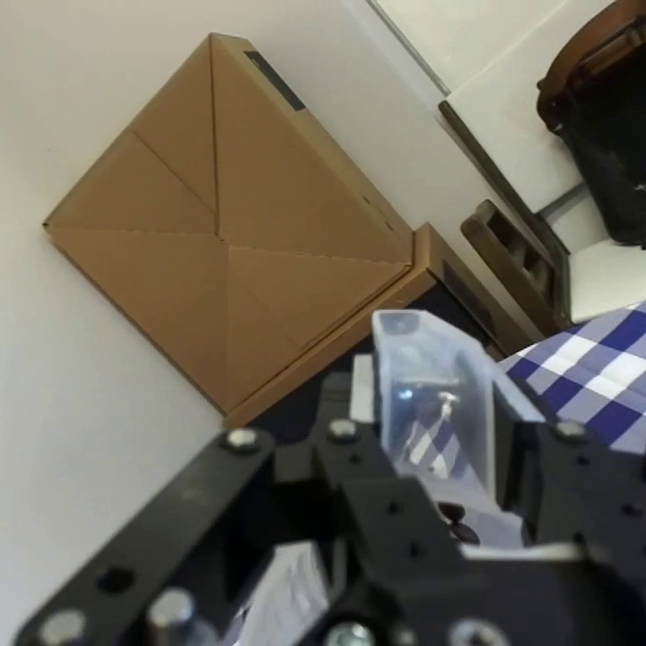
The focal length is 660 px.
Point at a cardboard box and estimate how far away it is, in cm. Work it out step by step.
Location: (227, 225)
Opposite edges: (132, 122), (332, 329)
Size in the image = sqrt((332 - 132)^2 + (329 - 122)^2) = 288 px
Actual size: about 54.8 cm
Depth = focal length * actual size / size in the image = 660 * 54.8 / 288 = 125.6 cm
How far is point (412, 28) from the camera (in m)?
1.51
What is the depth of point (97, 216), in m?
1.26
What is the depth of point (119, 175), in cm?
125.2
